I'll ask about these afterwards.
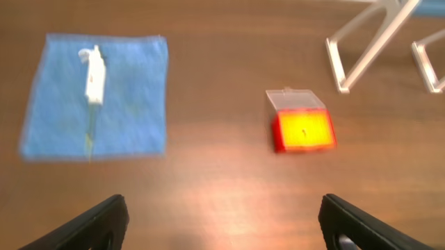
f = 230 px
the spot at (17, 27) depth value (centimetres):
56
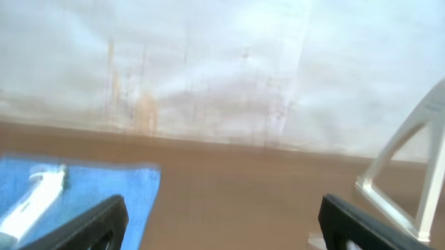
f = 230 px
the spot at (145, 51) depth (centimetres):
57
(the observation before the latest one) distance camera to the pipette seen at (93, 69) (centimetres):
53
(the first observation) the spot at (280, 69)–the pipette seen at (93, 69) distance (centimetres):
48
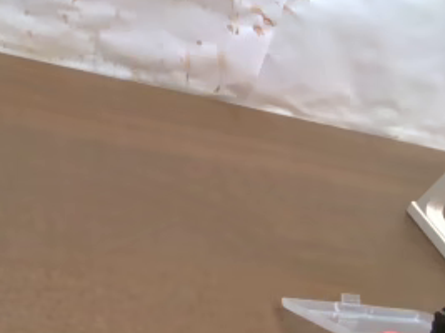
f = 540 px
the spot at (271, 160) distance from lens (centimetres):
58
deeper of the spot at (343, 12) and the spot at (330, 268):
spot at (343, 12)
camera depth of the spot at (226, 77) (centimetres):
65
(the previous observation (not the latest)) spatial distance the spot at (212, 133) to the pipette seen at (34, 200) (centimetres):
42
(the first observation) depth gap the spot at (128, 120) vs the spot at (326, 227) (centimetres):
43
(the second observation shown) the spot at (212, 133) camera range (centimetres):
64
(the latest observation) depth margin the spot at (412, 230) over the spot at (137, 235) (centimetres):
16
